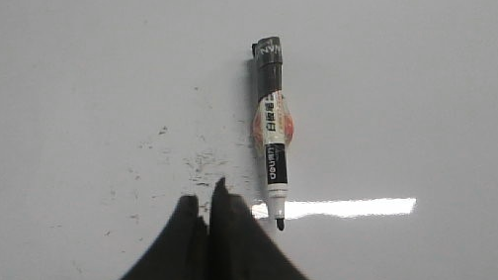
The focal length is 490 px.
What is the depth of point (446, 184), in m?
0.352
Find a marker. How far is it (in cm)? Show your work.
Position in the image: (271, 135)
Opposite edges: (272, 37), (272, 218)
Size in pixels = 218 - 37 = 181 px
Physical size ~ 12.6 cm
Depth = focal length * physical size / size in pixels = 490 * 12.6 / 181 = 34.1 cm
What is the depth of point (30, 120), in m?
0.368
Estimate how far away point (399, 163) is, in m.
0.356
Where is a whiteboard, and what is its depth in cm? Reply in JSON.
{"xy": [45, 52], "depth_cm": 38.0}
